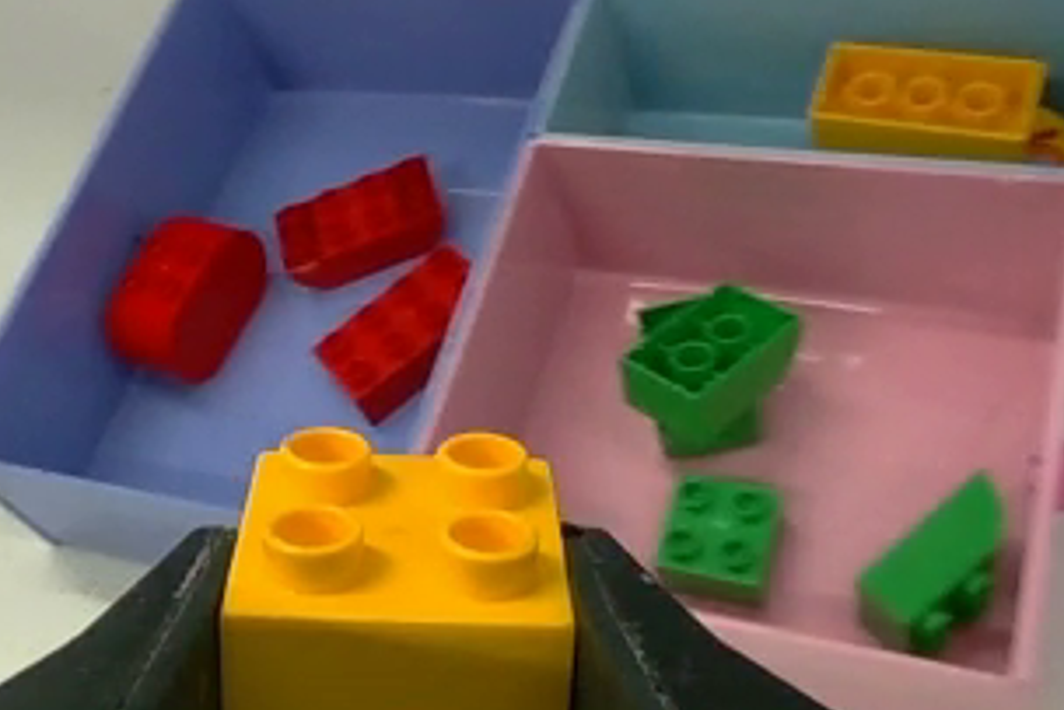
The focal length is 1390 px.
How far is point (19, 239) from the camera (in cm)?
60.4
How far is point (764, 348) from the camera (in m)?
0.403
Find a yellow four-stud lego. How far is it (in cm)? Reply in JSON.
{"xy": [393, 617], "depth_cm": 12.0}
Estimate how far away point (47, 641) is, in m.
0.487
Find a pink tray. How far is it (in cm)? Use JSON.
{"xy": [932, 281], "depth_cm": 43.1}
